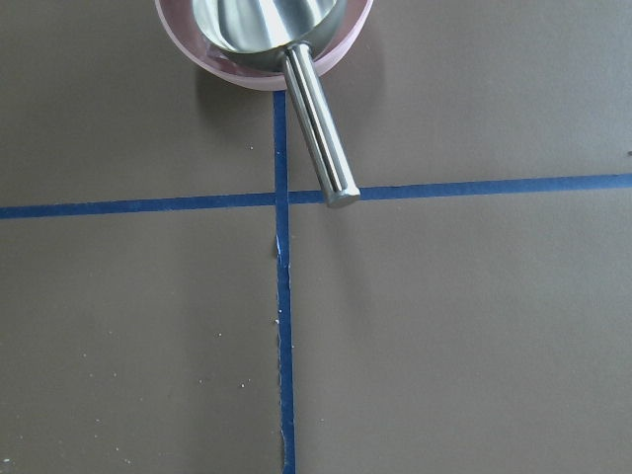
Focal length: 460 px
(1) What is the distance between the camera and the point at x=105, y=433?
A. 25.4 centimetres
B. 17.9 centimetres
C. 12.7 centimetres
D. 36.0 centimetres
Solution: D.
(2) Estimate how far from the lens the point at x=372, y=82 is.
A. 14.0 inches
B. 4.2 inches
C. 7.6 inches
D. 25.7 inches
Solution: A.
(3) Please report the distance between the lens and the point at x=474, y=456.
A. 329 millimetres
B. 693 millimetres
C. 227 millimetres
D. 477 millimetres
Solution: A.
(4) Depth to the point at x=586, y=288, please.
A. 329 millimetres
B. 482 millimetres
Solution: A.
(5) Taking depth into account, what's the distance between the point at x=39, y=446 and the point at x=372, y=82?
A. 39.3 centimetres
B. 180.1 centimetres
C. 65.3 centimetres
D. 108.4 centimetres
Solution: A.
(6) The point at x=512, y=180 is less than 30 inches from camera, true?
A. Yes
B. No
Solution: A.
